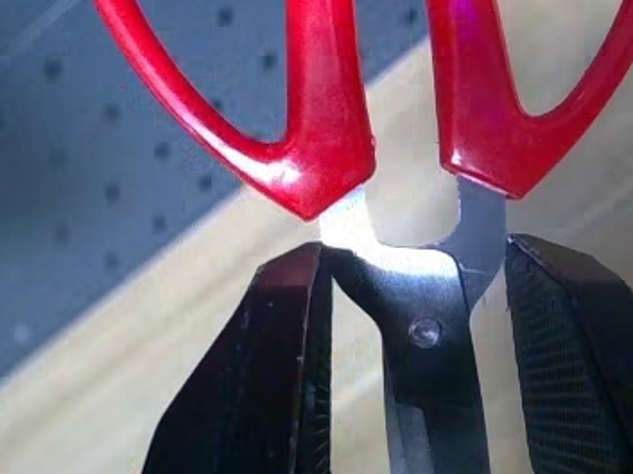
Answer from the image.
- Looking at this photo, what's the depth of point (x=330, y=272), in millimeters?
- 91mm, roughly.
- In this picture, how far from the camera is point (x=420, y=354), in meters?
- I'd say 0.092m.
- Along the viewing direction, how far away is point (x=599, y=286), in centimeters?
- I'd say 7.6cm.
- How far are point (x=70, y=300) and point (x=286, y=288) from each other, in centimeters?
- Somewhere around 25.7cm.
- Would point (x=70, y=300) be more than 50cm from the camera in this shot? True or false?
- false
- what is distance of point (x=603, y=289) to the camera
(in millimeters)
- It's roughly 75mm from the lens.
